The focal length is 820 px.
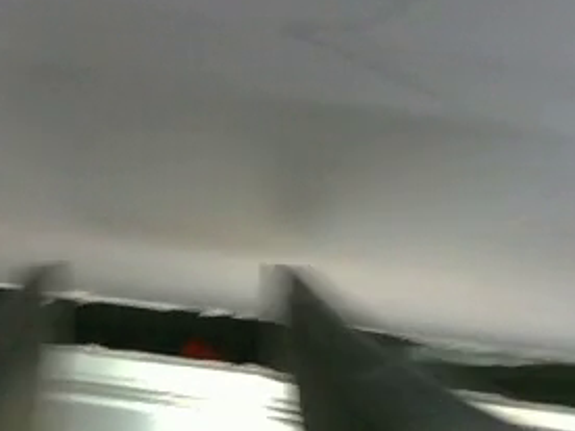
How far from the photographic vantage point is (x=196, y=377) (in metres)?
0.373

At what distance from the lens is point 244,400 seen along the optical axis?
0.375m

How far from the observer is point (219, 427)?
366 millimetres

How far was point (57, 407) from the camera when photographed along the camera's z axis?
35.1cm
